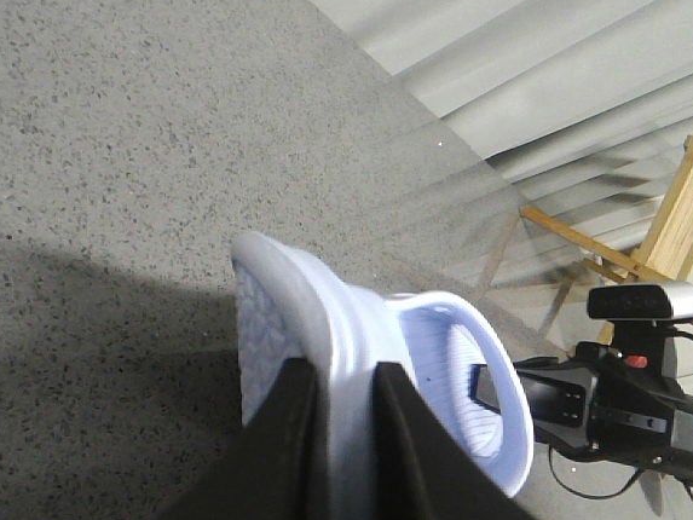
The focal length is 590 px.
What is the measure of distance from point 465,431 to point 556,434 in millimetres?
61

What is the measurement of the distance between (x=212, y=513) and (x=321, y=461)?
0.033m

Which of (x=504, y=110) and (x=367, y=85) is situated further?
(x=504, y=110)

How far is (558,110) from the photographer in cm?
79.7

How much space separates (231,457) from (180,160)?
24.7 cm

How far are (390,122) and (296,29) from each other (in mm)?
152

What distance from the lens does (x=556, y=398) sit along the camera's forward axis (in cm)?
36.9

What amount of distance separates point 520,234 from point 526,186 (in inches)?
5.01

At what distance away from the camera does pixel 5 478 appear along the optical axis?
18.8 cm

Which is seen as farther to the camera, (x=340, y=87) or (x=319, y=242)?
(x=340, y=87)

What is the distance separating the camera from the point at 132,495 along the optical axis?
0.736 ft

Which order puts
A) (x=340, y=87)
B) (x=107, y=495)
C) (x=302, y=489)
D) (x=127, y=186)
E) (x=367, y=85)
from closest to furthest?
(x=302, y=489)
(x=107, y=495)
(x=127, y=186)
(x=340, y=87)
(x=367, y=85)

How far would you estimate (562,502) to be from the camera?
680 millimetres

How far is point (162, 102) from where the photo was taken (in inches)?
12.03

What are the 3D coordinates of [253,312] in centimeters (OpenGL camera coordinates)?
(-2.2, -1.3, -14.4)

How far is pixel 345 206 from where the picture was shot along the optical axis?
449 millimetres

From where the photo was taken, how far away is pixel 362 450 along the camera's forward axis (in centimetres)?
10.3

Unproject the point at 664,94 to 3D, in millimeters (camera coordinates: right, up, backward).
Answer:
(428, 222, -804)

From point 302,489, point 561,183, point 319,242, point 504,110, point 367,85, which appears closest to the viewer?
point 302,489

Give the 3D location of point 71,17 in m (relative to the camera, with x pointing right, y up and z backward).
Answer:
(-0.125, 0.111, -0.270)

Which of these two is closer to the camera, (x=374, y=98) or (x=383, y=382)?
(x=383, y=382)

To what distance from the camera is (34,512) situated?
0.193m

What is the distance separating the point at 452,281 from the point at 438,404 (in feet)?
0.919
